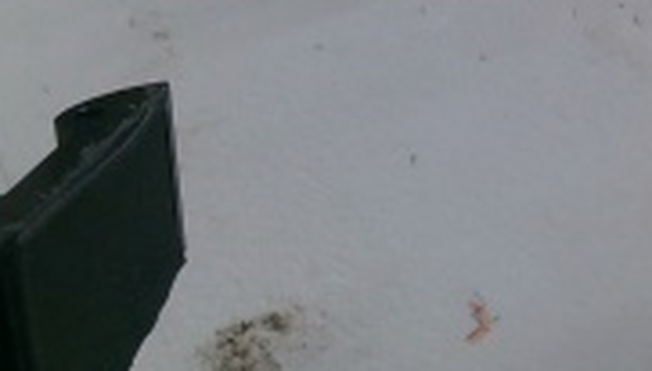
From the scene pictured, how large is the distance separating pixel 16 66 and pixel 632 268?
0.209m

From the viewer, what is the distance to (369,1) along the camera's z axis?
275 millimetres

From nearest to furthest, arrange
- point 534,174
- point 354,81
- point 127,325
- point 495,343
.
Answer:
point 127,325
point 495,343
point 534,174
point 354,81

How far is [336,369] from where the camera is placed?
0.624 feet

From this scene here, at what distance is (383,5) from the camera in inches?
10.75

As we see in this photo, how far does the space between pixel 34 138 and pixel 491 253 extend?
145 millimetres

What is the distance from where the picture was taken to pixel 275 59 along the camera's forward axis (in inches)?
10.29

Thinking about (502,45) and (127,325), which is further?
(502,45)

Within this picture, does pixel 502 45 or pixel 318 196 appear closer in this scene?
pixel 318 196

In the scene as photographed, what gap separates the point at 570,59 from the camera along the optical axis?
244mm

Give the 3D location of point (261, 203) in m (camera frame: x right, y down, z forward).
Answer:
(-0.017, 0.005, 0.224)

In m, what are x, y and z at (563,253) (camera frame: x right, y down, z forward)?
(0.062, 0.018, 0.200)

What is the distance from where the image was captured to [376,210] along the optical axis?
21.7cm

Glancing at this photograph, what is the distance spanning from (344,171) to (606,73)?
0.293 ft

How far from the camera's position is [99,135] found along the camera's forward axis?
0.090 meters

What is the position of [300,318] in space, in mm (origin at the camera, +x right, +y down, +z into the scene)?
(-6, 32, 200)

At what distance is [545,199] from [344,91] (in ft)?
0.241

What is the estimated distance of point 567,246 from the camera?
202mm

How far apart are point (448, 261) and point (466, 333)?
0.021 metres

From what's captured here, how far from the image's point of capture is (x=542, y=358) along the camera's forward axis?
0.184 metres

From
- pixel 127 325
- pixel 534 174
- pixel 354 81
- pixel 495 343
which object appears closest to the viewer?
pixel 127 325

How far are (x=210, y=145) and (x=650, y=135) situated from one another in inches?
5.13

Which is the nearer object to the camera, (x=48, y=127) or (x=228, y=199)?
(x=228, y=199)
